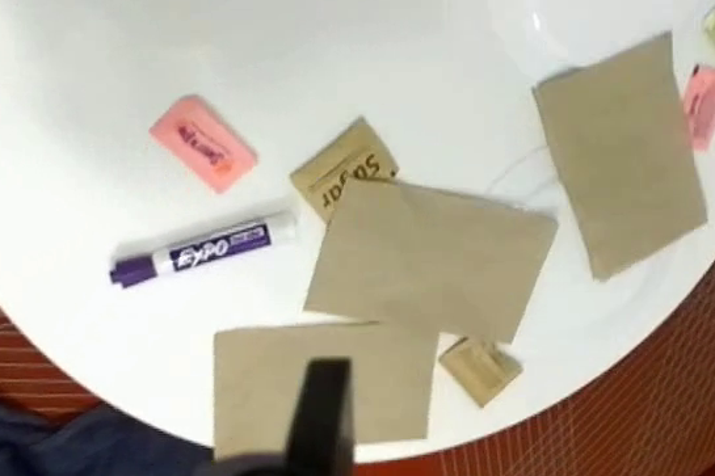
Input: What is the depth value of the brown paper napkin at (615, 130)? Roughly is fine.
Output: 694 millimeters.
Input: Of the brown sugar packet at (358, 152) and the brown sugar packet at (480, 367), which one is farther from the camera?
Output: The brown sugar packet at (480, 367).
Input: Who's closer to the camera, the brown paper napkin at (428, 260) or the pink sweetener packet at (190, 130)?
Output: The pink sweetener packet.
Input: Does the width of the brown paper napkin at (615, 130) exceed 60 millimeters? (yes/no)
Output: Yes.
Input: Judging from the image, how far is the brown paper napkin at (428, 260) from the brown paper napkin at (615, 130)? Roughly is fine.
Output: 164 millimeters.
